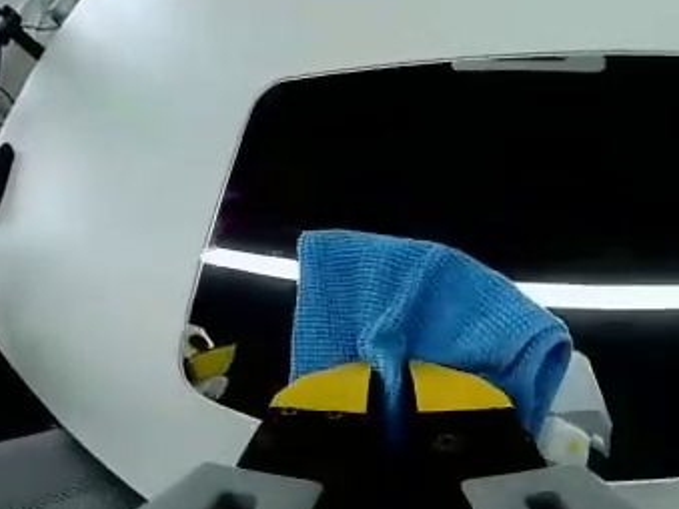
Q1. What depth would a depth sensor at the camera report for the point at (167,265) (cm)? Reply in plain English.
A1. The point at (167,265) lies at roughly 21.0 cm from the camera.

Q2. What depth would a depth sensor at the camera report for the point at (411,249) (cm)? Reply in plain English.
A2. The point at (411,249) lies at roughly 12.1 cm from the camera.

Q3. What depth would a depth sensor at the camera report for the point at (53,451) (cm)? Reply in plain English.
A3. The point at (53,451) lies at roughly 19.7 cm from the camera.

